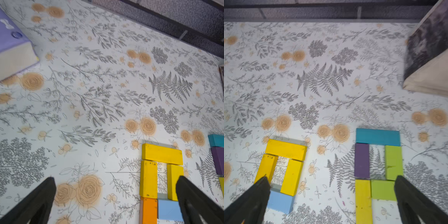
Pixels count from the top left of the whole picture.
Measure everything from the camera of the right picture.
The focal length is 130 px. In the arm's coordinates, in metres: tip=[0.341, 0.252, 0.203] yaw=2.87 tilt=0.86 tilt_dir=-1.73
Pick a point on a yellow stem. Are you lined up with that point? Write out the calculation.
Yellow stem: pixel (363, 201)
Going straight down, the gripper lands at: (342, 172)
Gap right in the image ~ 0.039 m
Gap up in the image ~ -0.044 m
Image right, in the arm's axes = (cos(yaw), sin(yaw)) = (cos(2.87), sin(2.87)) = (-0.963, 0.268)
Image up, in the arm's axes = (-sin(yaw), cos(yaw)) = (-0.268, -0.963)
Move = gap right * image right + gap up * image up = 0.039 * (-0.963, 0.268) + (-0.044) * (-0.268, -0.963) = (-0.026, 0.053) m
New position = tip + move = (0.341, 0.252) + (-0.026, 0.053) = (0.315, 0.305) m
Distance to move = sqrt((-0.026)**2 + 0.053**2) = 0.059 m
Lined up (within 0.02 m)? 0.059 >= 0.02, so no
